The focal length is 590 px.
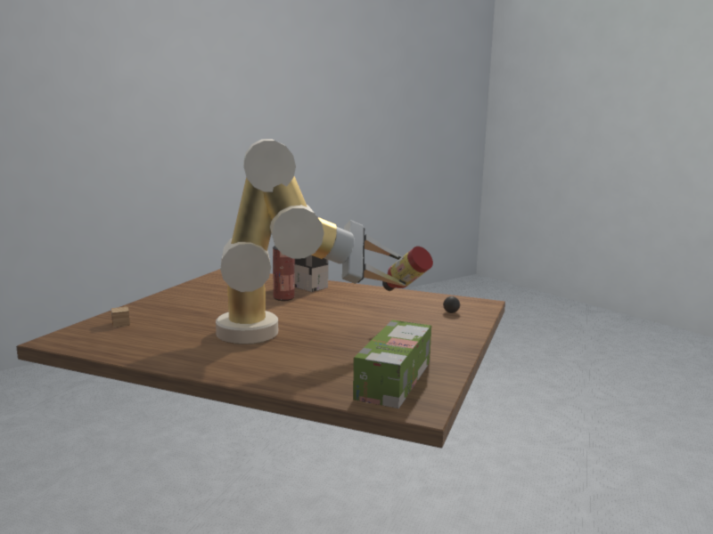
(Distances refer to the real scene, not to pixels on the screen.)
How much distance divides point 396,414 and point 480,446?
167.6 cm

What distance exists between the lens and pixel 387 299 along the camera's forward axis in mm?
1481

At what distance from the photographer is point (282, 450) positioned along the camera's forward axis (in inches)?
92.89

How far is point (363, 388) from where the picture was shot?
923 millimetres

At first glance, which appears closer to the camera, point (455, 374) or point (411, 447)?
point (455, 374)

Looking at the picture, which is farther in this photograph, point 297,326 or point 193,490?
point 193,490

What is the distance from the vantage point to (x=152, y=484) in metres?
2.123

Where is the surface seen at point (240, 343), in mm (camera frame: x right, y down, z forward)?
(-228, 150, 1155)

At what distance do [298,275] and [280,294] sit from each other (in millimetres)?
127

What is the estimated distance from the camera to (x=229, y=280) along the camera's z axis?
1.131 m

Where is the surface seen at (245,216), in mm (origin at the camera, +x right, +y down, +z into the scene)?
(-213, -97, 1131)

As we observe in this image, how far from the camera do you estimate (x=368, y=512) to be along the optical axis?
1995 mm

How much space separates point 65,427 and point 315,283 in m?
1.620

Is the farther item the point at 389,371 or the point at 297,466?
the point at 297,466

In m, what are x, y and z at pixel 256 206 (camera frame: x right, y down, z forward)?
(-0.191, -0.115, 1.124)

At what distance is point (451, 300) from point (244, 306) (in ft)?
1.587

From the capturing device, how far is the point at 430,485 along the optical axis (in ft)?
7.053

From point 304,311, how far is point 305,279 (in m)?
0.186

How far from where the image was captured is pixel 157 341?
46.00 inches

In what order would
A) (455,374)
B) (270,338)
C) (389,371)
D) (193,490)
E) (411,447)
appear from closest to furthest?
(389,371) < (455,374) < (270,338) < (193,490) < (411,447)

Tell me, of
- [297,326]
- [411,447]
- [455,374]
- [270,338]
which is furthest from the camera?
[411,447]

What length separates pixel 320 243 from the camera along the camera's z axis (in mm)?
1100

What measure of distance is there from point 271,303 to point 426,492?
3.572 ft
